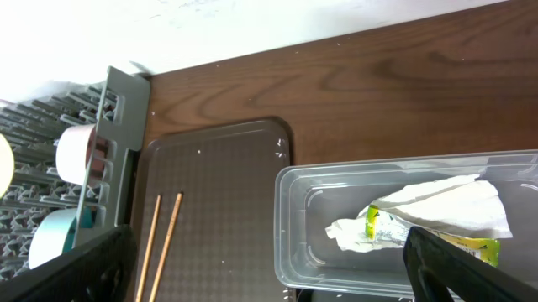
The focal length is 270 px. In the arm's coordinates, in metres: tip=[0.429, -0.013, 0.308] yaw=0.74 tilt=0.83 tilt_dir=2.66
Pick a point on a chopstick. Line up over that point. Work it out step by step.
Chopstick: pixel (180, 195)
Going straight down, the gripper lands at: (346, 247)
Gap right in the picture ≈ -0.277 m
Gap up in the picture ≈ 0.082 m
Picture right, in the arm's axes = (cos(yaw), sin(yaw)) = (cos(0.74), sin(0.74)) = (0.738, 0.674)
Picture up, in the arm's axes = (-sin(yaw), cos(yaw)) = (-0.674, 0.738)
Move = gap right × picture right + gap up × picture up = -0.277 × (0.738, 0.674) + 0.082 × (-0.674, 0.738) = (-0.260, -0.126) m
Goal = tip + move = (0.429, -0.013) + (-0.260, -0.126) = (0.169, -0.139) m
Distance to move = √((-0.260)² + (-0.126)²) = 0.289 m
Lined up already (within 0.02 m)? 0.289 ≥ 0.02, so no
